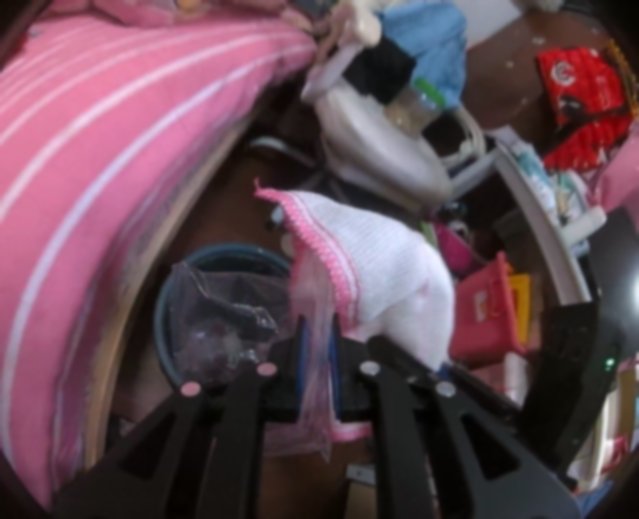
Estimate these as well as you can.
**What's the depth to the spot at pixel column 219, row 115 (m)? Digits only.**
0.328

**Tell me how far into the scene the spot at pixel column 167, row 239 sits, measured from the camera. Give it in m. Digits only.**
0.383

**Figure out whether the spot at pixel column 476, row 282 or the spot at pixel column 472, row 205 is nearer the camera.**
spot at pixel column 476, row 282

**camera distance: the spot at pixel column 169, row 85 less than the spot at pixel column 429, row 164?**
yes

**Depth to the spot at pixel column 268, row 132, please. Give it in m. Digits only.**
1.034

